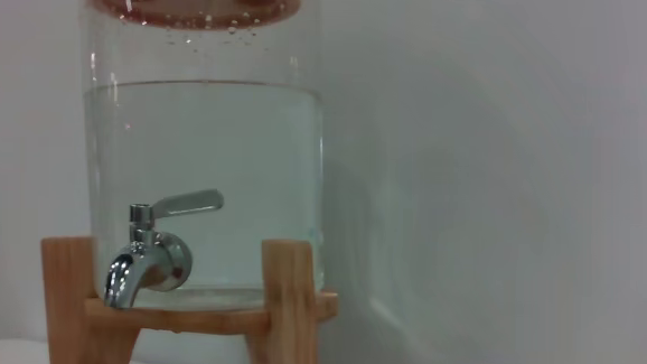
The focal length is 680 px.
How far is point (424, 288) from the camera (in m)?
0.506
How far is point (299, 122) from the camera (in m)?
0.403
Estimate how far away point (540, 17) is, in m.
0.437
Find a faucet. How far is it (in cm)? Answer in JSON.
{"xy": [156, 261], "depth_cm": 36.4}
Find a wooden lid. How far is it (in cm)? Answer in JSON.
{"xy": [175, 10], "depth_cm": 37.6}
